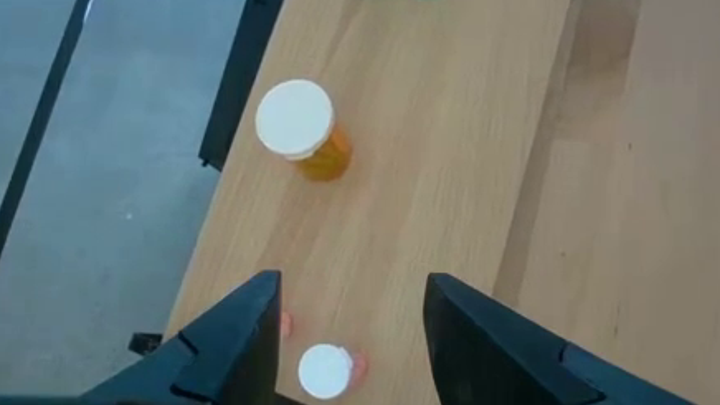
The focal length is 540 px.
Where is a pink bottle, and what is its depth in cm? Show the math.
Pixel: (327, 371)
Endpoints: (305, 392), (347, 350)
Apparent size = √((347 - 305)² + (392 - 350)²) = 59 px
Physical size ≈ 3.0 cm
Distance = focal length · physical size / apparent size = 540 · 3.0 / 59 = 27.5 cm
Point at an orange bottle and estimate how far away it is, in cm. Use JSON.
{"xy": [303, 126], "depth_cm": 29.0}
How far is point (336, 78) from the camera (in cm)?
37.1
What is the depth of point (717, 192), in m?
0.42
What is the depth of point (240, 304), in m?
0.09
